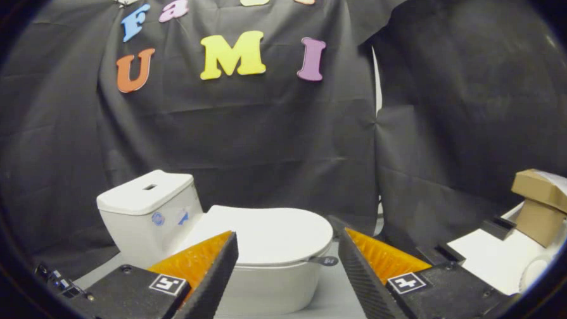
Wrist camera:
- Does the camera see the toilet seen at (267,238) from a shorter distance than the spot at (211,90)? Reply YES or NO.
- YES
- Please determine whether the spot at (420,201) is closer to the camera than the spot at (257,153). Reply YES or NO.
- YES
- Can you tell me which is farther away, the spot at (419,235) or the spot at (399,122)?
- The spot at (399,122)
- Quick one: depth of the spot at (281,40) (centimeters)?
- Approximately 106.1 centimeters
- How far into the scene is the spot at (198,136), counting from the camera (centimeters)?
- Approximately 117.5 centimeters
